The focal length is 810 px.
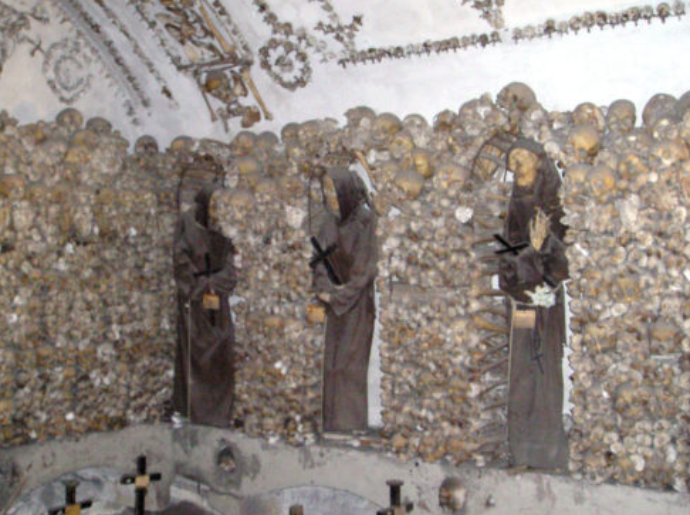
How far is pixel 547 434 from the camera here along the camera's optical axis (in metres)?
5.34

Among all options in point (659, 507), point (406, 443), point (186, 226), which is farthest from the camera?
point (186, 226)

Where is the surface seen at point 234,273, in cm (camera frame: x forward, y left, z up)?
(697, 95, -14)

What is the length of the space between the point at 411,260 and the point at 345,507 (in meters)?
2.22

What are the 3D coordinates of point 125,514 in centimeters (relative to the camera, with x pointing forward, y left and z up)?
(702, 192, -225)

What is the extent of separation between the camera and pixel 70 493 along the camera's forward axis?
5795mm

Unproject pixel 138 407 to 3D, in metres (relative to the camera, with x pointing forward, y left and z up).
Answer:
(7.25, 1.86, -1.36)

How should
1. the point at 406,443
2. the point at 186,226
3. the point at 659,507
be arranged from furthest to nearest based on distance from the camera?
the point at 186,226 → the point at 406,443 → the point at 659,507

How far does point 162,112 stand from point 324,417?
331 cm

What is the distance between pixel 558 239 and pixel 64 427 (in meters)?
4.30

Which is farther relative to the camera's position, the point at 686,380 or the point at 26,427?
the point at 26,427

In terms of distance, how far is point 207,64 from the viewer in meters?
6.97

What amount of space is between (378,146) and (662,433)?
9.25ft

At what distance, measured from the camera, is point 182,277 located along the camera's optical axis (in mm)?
7180

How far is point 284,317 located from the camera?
21.4 feet

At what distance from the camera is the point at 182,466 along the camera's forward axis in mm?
7214

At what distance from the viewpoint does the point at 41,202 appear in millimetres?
6619

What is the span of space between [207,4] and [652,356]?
426 cm

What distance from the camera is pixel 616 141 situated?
4991 mm

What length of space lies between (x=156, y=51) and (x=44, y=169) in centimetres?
148

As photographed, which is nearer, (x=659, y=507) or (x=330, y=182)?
(x=659, y=507)

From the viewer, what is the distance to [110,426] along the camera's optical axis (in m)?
7.06

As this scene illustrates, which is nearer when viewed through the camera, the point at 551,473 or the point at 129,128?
the point at 551,473
